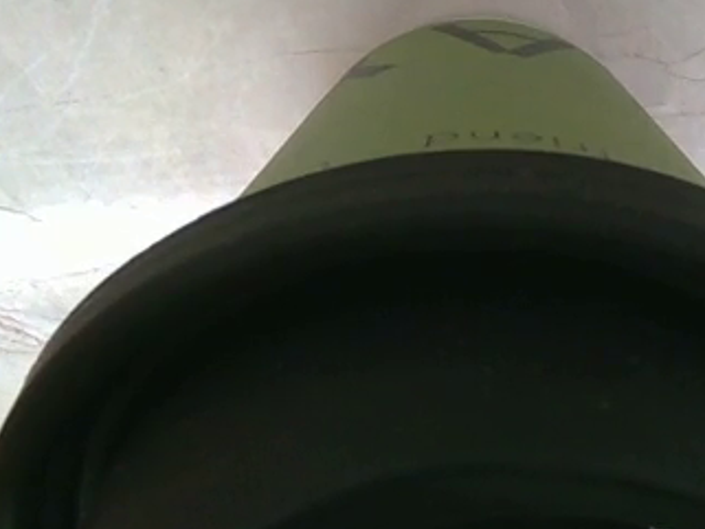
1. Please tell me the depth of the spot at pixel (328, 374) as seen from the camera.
About 62 millimetres
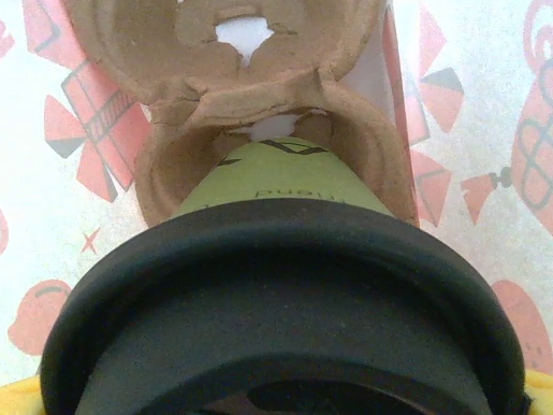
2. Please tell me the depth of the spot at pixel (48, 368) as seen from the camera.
About 69 millimetres
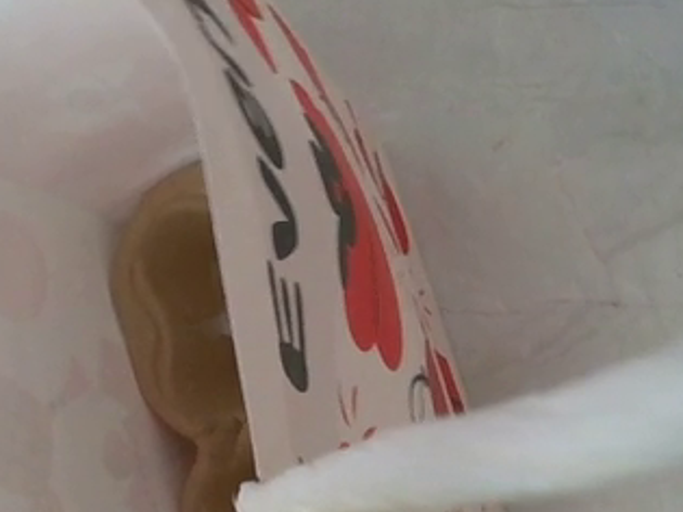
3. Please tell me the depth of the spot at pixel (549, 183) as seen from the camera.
About 333 millimetres
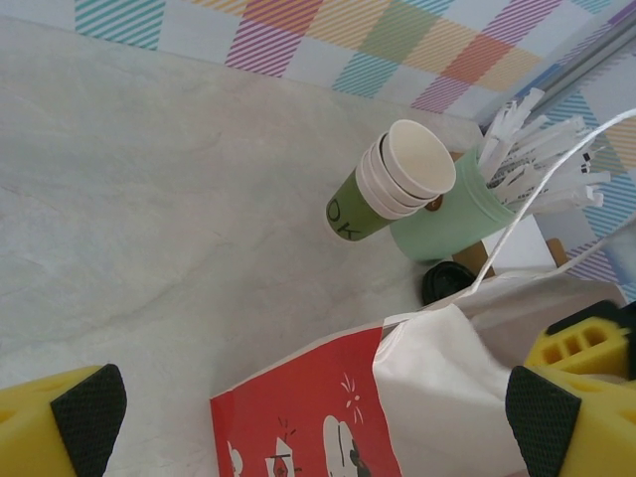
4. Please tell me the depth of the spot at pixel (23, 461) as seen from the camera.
About 63 millimetres
